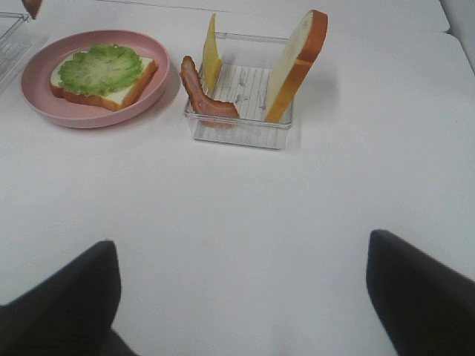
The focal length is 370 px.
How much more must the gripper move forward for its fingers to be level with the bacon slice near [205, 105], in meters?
Approx. 0.362 meters.
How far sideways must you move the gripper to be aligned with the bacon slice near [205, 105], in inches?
Left by 1.3 inches.
